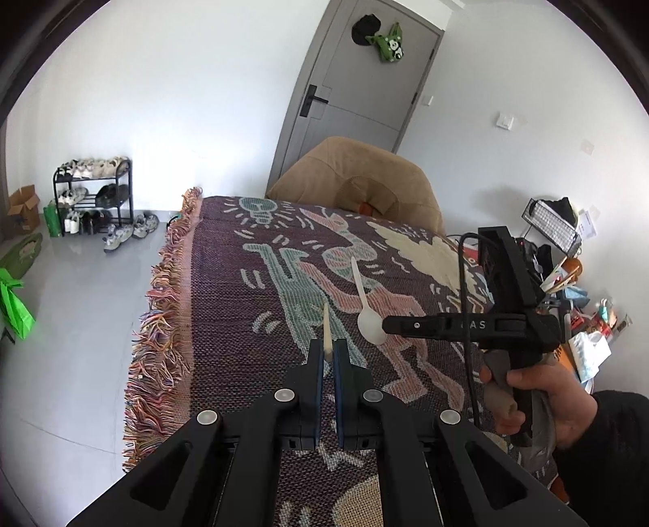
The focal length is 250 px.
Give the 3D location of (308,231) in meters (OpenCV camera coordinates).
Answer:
(-0.033, -0.090, 0.442)

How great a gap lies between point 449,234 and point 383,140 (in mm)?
910

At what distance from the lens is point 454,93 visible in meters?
1.101

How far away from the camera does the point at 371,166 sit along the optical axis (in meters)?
0.727

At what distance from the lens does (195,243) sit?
307 mm

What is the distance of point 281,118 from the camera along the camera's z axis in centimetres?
134.2

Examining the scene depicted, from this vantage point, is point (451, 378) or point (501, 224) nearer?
point (451, 378)

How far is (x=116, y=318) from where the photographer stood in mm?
858

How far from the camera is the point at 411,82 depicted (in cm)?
131.9

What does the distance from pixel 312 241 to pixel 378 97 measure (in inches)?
63.07

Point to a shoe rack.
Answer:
[93,194]

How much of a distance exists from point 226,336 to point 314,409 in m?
0.178

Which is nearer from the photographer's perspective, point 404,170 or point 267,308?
point 267,308

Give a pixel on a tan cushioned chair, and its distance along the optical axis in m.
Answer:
(357, 186), 0.731 m

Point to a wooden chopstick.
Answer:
(327, 339)

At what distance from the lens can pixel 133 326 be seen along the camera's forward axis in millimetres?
874

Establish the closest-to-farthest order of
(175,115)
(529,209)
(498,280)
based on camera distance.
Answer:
1. (498,280)
2. (529,209)
3. (175,115)

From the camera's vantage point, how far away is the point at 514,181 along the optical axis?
865 mm

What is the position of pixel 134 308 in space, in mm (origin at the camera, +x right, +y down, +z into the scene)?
(-921, 128, 938)

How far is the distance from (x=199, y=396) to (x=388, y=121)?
1.943 m
